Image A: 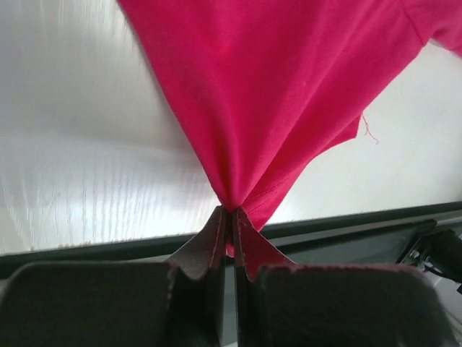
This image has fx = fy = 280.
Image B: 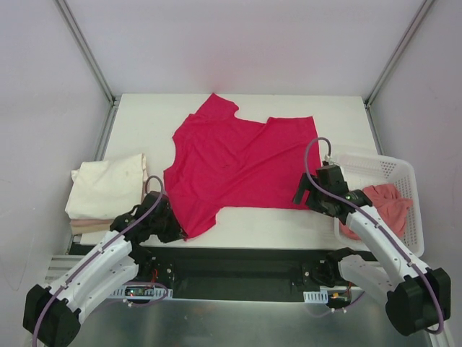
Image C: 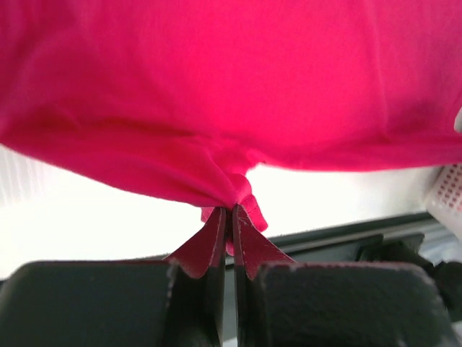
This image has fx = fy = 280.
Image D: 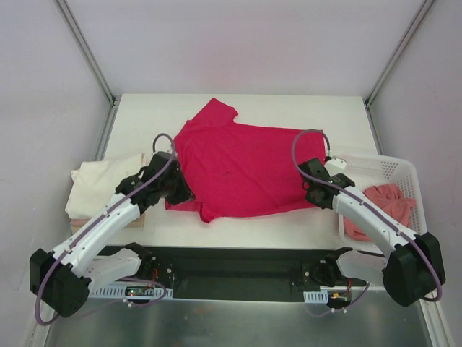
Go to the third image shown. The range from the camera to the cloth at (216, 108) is 25.5cm.
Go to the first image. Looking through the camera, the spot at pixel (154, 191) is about 15.3cm away.
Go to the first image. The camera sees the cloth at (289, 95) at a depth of 14.8cm.
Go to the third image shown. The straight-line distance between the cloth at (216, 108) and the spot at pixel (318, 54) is 12.2cm.
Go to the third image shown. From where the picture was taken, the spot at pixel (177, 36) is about 21.7cm away.
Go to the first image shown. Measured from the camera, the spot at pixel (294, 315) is 3.0cm away.
